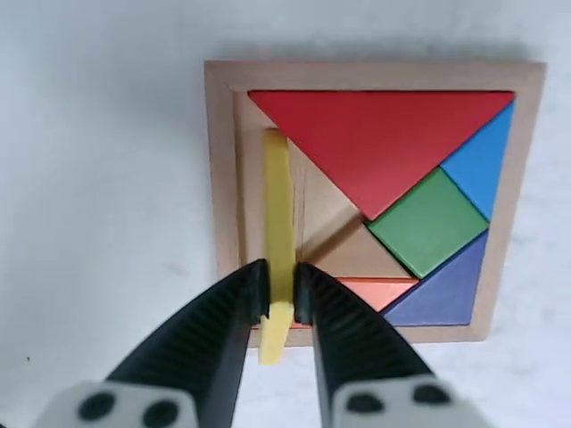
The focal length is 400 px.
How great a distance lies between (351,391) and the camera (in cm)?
7.7

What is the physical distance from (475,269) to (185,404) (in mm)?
134

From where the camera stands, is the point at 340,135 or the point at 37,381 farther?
the point at 37,381

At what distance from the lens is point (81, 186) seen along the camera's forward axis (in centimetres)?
15.1

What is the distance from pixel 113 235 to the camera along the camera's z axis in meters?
0.16

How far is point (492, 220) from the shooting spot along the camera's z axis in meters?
0.16

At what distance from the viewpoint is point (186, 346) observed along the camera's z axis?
92 mm

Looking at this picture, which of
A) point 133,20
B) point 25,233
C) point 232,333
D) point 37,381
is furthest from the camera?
point 37,381

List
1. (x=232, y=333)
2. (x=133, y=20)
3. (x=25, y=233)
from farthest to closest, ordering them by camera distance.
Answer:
(x=25, y=233), (x=133, y=20), (x=232, y=333)

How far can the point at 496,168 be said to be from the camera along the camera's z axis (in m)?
0.15

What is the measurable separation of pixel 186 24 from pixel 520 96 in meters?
0.12

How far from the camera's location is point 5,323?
16.9 centimetres

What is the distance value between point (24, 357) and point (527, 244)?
22.5cm

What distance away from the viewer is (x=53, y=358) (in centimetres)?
17.7

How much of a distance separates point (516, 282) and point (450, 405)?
5.12 inches

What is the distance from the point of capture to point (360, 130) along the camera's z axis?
0.14 metres

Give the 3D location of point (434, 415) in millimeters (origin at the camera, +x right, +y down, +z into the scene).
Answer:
(25, 36, 72)

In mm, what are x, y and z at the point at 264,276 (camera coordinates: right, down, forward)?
(-10, 20, 127)

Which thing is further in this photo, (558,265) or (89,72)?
(558,265)

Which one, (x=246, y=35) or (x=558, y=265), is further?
(x=558, y=265)

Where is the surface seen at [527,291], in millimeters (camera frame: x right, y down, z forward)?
(107, 35, 185)

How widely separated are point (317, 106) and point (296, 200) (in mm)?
37

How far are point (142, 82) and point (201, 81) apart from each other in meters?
0.02
